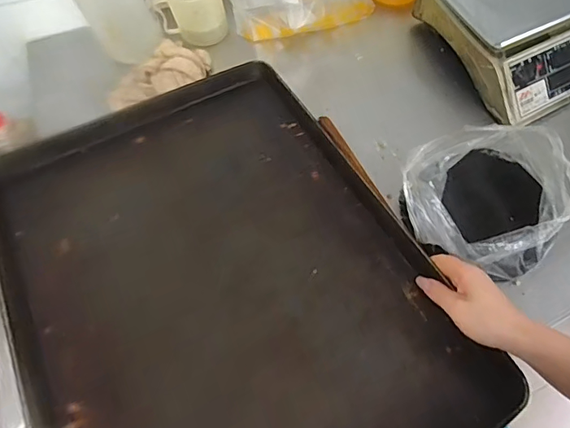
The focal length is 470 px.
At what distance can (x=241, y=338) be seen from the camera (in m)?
0.551

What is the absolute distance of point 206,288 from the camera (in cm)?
59.7

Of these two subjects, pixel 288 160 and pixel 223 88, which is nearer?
pixel 288 160

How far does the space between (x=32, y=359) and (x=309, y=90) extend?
1.845 feet

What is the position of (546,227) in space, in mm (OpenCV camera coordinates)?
(367, 21, 618)

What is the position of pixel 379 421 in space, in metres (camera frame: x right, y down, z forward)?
(0.096, 0.197, 0.484)

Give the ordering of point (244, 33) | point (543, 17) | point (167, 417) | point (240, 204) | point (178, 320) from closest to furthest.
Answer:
point (167, 417), point (178, 320), point (240, 204), point (543, 17), point (244, 33)

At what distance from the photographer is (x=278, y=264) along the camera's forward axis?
594 millimetres

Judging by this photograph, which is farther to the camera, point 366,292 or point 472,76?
point 472,76

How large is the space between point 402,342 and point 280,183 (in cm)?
26.0

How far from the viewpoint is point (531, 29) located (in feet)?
2.368

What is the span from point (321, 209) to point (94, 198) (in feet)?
0.945

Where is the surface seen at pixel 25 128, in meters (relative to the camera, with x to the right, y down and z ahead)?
(-0.462, -0.168, 0.985)

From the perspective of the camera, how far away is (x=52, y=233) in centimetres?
65.2

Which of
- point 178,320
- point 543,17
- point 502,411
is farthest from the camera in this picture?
point 543,17

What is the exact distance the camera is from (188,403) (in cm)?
52.7

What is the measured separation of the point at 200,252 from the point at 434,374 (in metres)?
0.306

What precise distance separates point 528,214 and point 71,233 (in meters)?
0.607

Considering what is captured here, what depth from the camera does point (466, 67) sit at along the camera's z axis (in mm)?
778

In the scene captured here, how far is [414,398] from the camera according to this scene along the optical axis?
1.601 feet

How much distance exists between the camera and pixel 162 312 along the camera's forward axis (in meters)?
0.592

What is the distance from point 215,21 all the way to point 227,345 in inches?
23.67
